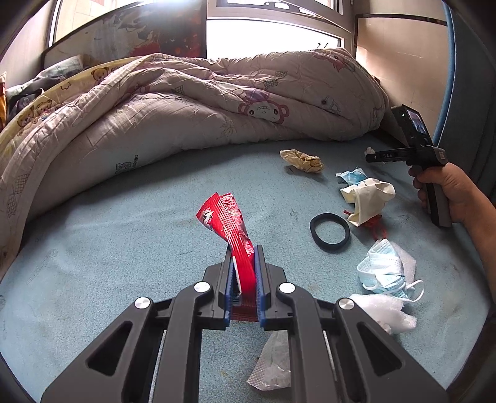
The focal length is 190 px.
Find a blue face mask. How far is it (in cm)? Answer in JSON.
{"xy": [382, 269], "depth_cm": 13.6}
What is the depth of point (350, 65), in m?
0.313
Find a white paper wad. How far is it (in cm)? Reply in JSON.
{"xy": [367, 198], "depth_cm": 19.3}
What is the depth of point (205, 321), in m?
0.066
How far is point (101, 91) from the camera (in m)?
0.224
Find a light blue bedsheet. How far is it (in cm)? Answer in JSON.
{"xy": [124, 232], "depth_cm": 20.0}
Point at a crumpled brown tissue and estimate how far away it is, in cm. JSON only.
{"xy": [302, 159], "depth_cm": 31.2}
